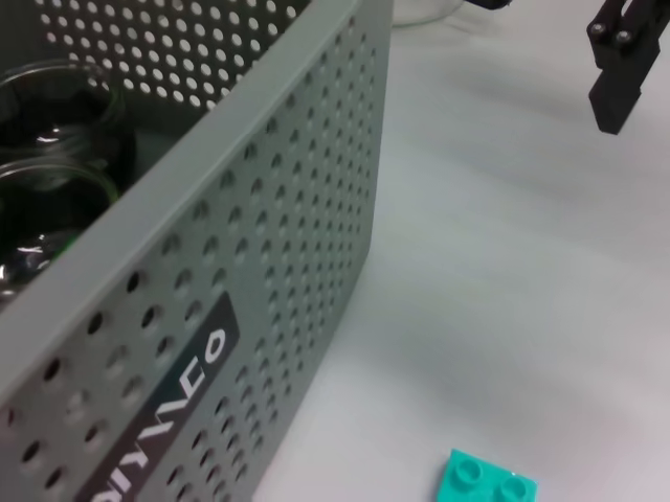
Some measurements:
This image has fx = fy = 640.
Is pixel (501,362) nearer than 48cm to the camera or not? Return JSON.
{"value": true}
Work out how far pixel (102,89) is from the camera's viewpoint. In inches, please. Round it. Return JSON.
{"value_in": 13}
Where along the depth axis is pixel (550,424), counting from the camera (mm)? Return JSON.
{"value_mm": 247}
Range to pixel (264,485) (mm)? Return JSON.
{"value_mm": 233}
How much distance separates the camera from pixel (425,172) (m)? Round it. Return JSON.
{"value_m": 0.35}
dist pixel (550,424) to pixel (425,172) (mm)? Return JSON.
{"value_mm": 152}
